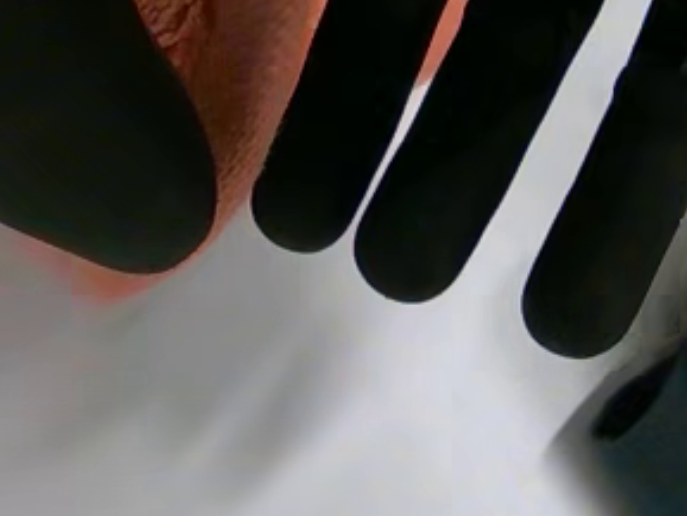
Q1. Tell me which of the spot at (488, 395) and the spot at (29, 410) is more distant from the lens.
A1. spot at (488, 395)

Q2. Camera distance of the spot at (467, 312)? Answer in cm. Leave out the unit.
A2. 27.6

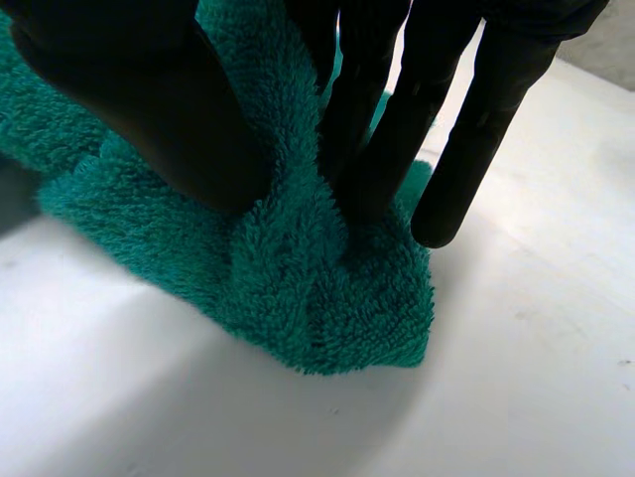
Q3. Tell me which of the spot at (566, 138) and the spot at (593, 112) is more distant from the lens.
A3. spot at (593, 112)

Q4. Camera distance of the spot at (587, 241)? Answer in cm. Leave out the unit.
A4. 21.9

